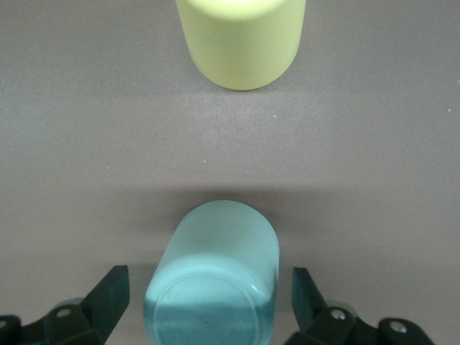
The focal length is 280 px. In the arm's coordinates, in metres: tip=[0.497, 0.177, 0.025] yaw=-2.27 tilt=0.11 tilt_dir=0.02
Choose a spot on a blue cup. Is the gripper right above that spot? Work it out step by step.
Blue cup: pixel (211, 292)
Where the gripper would land: (213, 274)
Offset right in the image ≈ 0.005 m
Offset up in the image ≈ 0.012 m (measured in the arm's xy plane; from this camera angle, the point appears below the landing spot)
Image right, in the arm's axes = (cos(yaw), sin(yaw)) = (cos(-2.27), sin(-2.27)) = (-0.644, -0.765)
Image up, in the arm's axes = (-sin(yaw), cos(yaw)) = (0.765, -0.644)
Move = offset right × image right + offset up × image up = 0.005 × (-0.644, -0.765) + 0.012 × (0.765, -0.644) = (0.006, -0.012) m
Target = tip + move = (0.497, 0.177) + (0.006, -0.012) = (0.503, 0.165) m
Distance to move = √(0.006² + (-0.012)²) = 0.013 m
Lined up (within 0.02 m)? 0.013 < 0.02, so yes
